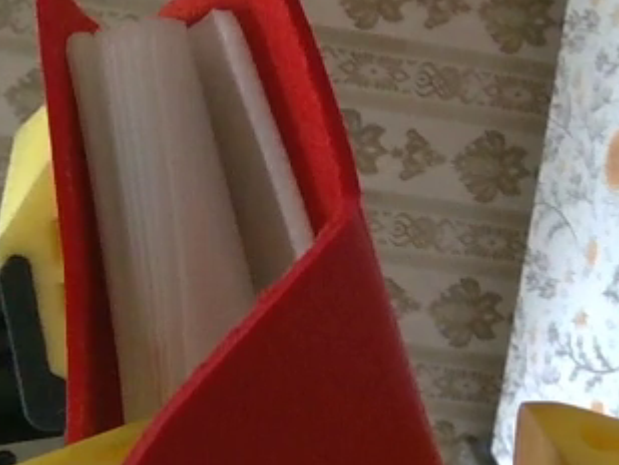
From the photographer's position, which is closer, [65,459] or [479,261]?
[65,459]

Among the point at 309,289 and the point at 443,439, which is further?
the point at 443,439

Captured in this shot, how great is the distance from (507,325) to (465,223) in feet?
0.357

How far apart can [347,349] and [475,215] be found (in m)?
0.672

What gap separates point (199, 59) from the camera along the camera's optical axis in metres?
0.089

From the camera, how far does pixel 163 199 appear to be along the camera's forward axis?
8.6 centimetres

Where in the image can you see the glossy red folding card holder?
[255,327]

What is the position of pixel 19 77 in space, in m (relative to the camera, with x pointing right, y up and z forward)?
(-0.257, 0.138, 0.695)

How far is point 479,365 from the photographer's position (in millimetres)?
762

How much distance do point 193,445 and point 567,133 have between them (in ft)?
1.870

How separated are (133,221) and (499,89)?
667 millimetres

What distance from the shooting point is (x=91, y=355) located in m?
0.089

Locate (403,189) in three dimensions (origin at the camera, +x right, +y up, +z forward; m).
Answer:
(0.088, 0.041, 0.726)

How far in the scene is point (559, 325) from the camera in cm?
56.9

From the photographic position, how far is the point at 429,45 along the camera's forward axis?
27.56 inches

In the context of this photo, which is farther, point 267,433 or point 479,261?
point 479,261

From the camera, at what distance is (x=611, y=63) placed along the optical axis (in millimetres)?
522

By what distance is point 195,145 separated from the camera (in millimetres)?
87
